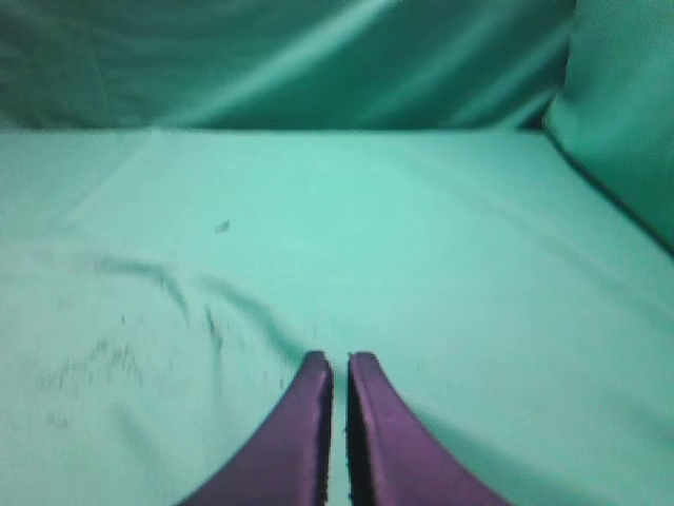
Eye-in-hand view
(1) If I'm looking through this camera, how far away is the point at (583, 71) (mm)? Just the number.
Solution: 539
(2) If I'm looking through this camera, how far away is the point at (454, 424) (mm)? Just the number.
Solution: 276
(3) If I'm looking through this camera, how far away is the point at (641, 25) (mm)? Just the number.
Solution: 430
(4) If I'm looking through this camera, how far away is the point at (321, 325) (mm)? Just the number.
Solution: 348
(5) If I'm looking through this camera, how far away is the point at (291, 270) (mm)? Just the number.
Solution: 405
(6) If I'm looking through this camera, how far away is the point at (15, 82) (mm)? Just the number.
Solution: 721
